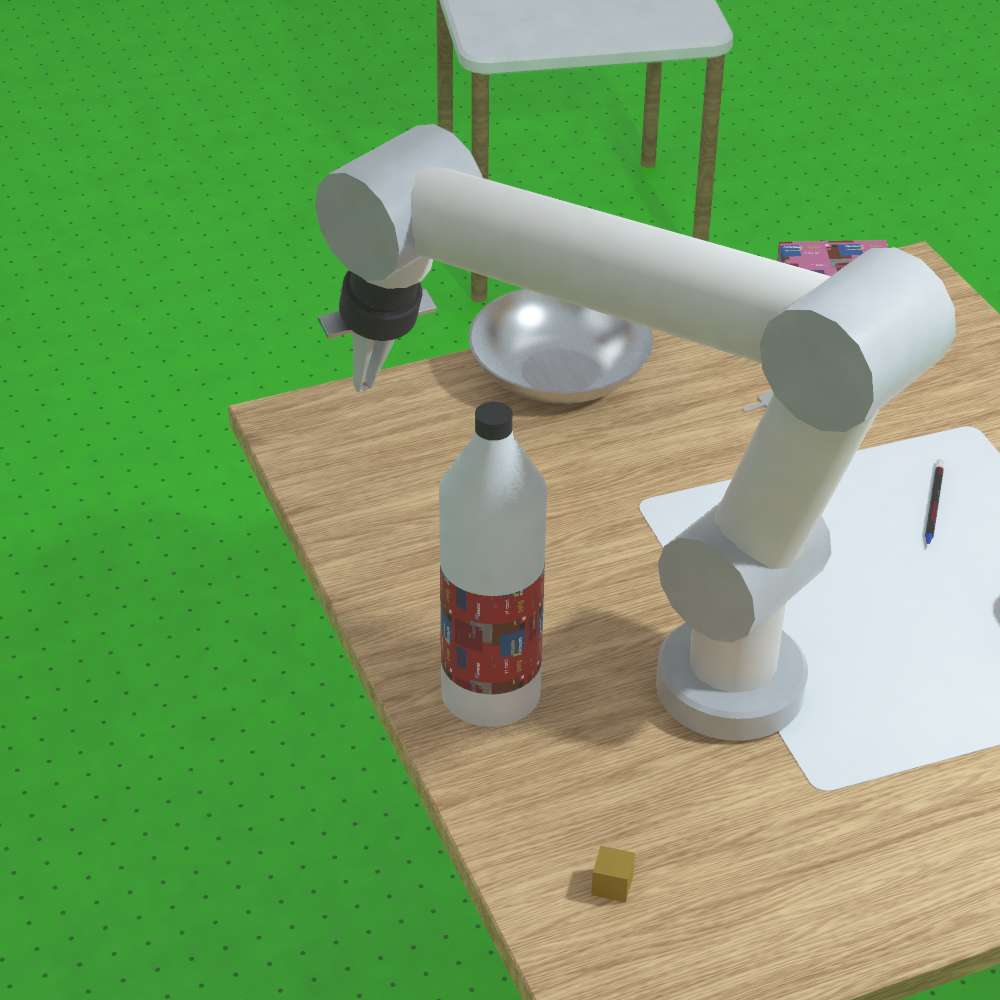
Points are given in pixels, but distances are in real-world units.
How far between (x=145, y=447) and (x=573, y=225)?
169.8cm

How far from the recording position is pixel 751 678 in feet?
5.910

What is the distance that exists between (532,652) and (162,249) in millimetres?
2054

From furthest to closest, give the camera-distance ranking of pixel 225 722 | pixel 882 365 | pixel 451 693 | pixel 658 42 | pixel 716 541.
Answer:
pixel 658 42 → pixel 225 722 → pixel 451 693 → pixel 716 541 → pixel 882 365

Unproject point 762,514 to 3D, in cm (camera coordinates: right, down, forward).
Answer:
(20.8, 1.1, 166.2)

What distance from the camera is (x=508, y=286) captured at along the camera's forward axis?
3.591m

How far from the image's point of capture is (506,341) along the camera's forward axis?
7.332 feet

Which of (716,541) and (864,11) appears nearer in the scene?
(716,541)

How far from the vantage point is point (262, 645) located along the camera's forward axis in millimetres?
2916

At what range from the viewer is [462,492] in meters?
1.679

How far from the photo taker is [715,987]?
63.69 inches

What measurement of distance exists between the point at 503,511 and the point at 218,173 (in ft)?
7.638

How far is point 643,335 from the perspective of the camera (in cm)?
220.3

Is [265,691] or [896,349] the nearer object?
[896,349]

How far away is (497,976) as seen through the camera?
98.10 inches

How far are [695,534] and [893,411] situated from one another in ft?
1.752

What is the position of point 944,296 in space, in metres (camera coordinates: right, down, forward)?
(0.326, -0.149, 1.541)
